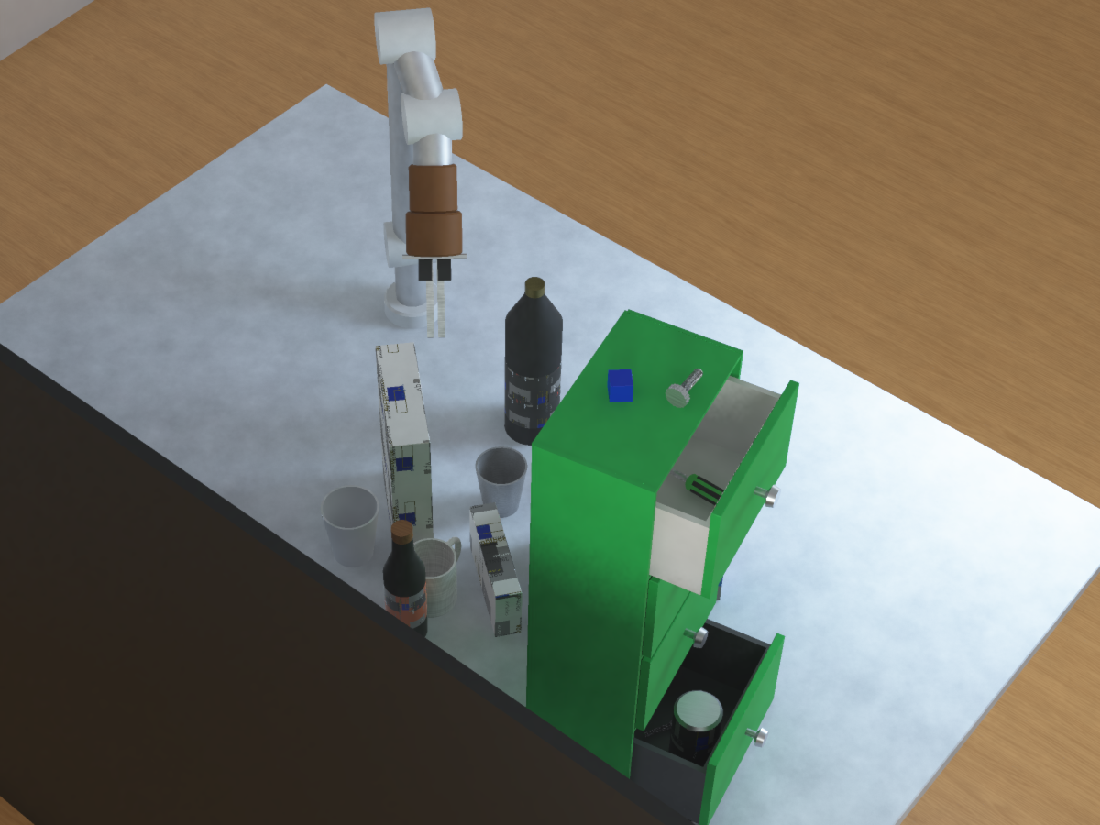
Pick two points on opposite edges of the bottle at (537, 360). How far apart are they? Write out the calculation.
Physical size: about 8.6 cm
Opposite edges: (505, 360), (561, 361)
Apparent size = sqrt((561 - 505)^2 + (361 - 360)^2) = 56 px
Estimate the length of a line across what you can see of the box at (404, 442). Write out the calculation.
Physical size: about 7.1 cm
Opposite edges: (381, 444), (429, 441)
Apparent size = sqrt((429 - 381)^2 + (444 - 441)^2) = 48 px
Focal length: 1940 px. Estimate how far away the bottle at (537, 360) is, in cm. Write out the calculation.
Depth = focal length * physical size / apparent size = 1940 * 8.6 / 56 = 297.9 cm
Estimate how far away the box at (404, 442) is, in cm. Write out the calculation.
Depth = focal length * physical size / apparent size = 1940 * 7.1 / 48 = 287.0 cm
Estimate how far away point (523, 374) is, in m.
2.98
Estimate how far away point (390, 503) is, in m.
2.86
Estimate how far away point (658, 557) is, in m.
2.27
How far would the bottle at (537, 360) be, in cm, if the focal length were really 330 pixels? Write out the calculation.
Depth = focal length * physical size / apparent size = 330 * 8.6 / 56 = 50.7 cm
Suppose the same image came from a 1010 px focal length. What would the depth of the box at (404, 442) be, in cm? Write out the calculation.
Depth = focal length * physical size / apparent size = 1010 * 7.1 / 48 = 149.4 cm
